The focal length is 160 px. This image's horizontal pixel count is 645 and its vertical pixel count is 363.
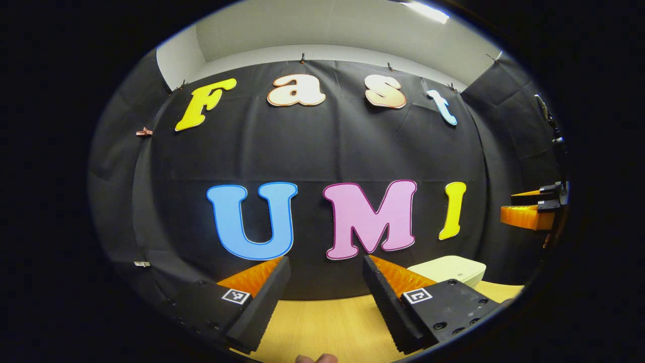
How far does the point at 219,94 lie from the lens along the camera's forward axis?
513 mm

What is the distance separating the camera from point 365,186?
1.734 ft

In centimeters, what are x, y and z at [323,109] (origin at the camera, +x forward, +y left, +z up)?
(53.6, -0.2, 31.6)

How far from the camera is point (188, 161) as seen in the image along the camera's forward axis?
487 millimetres

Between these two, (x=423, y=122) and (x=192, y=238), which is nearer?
(x=192, y=238)

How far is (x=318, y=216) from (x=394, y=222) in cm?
27.2

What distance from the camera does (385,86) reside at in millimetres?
556

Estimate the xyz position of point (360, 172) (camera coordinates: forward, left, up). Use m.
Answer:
(0.530, -0.125, 0.049)

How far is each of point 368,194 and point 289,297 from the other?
581 mm

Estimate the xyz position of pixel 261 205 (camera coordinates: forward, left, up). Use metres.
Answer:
(0.492, 0.197, -0.075)

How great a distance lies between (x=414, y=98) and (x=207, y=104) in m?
0.957

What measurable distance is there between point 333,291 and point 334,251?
0.226 metres

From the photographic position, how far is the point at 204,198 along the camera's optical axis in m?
0.478

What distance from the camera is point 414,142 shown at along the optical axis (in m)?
0.530

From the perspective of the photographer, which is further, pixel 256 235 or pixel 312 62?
pixel 312 62

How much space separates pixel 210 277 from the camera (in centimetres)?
46.5

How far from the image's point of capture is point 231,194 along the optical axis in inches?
18.81

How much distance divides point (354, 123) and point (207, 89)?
2.458ft

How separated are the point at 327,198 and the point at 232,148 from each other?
39.5 cm

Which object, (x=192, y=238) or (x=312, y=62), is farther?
(x=312, y=62)

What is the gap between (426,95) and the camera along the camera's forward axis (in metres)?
0.560
